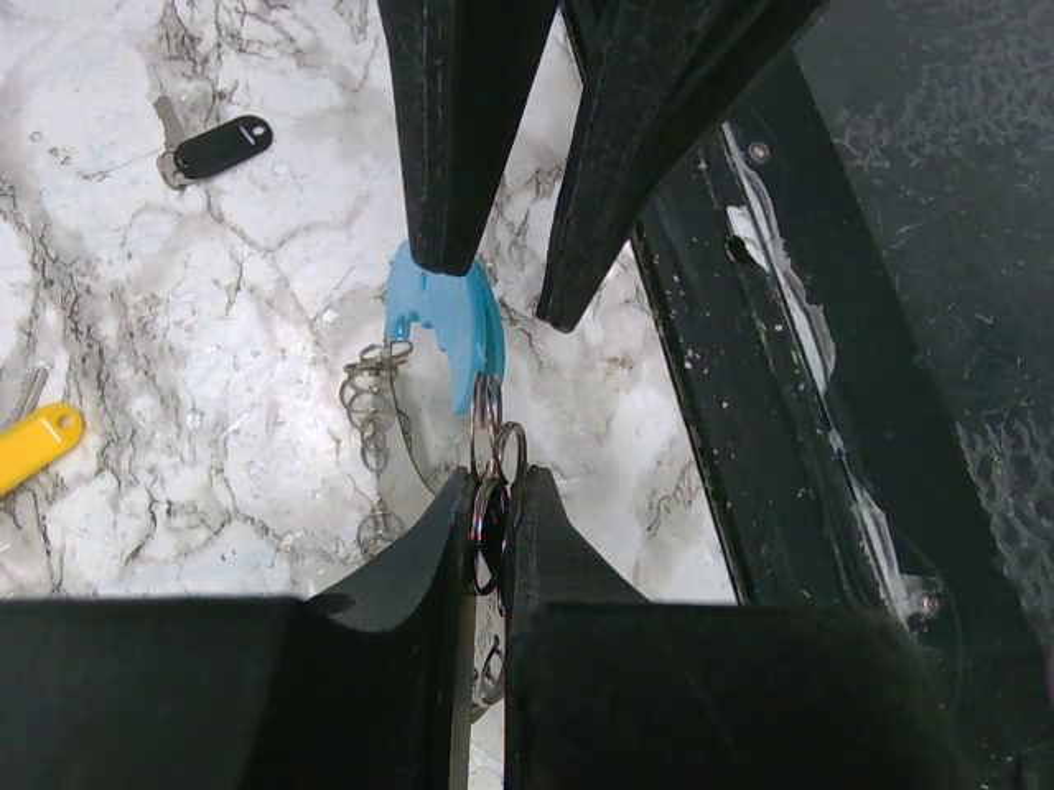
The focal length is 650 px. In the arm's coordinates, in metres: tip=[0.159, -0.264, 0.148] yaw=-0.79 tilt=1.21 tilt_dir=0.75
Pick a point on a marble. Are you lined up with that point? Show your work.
Marble: pixel (200, 313)
Going straight down, the gripper lands at: (487, 549)
Error right in the image ≈ -0.133 m
Error up in the image ≈ 0.102 m
Image right, in the arm's axes = (cos(yaw), sin(yaw)) = (cos(-0.79), sin(-0.79)) = (0.704, -0.710)
Image up, in the arm's axes = (-sin(yaw), cos(yaw)) = (0.710, 0.704)
Move = error right · image right + error up · image up = -0.133 · (0.704, -0.710) + 0.102 · (0.710, 0.704) = (-0.021, 0.166) m
New position = tip + move = (0.159, -0.264) + (-0.021, 0.166) = (0.138, -0.098) m
Length of the move = √((-0.021)² + 0.166²) = 0.167 m
Lined up (within 0.02 m)? 0.167 ≥ 0.02, so no
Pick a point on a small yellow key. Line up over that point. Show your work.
Small yellow key: pixel (53, 428)
Going straight down, the gripper lands at: (487, 549)
Error right in the image ≈ -0.181 m
Error up in the image ≈ 0.046 m
Image right, in the arm's axes = (cos(yaw), sin(yaw)) = (cos(-0.79), sin(-0.79)) = (0.704, -0.710)
Image up, in the arm's axes = (-sin(yaw), cos(yaw)) = (0.710, 0.704)
Move = error right · image right + error up · image up = -0.181 · (0.704, -0.710) + 0.046 · (0.710, 0.704) = (-0.095, 0.161) m
New position = tip + move = (0.159, -0.264) + (-0.095, 0.161) = (0.064, -0.103) m
Length of the move = √((-0.095)² + 0.161²) = 0.187 m
Lined up before the move (within 0.02 m)? 0.187 ≥ 0.02, so no
